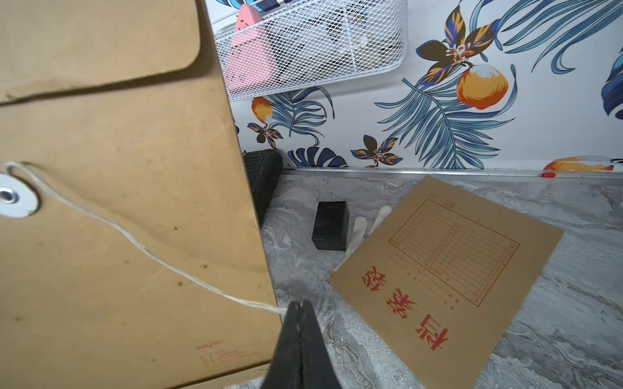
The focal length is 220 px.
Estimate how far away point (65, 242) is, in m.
0.12
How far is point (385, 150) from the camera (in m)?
0.60
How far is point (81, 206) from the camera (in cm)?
11.7
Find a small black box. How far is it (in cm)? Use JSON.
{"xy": [329, 234], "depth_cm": 48.5}
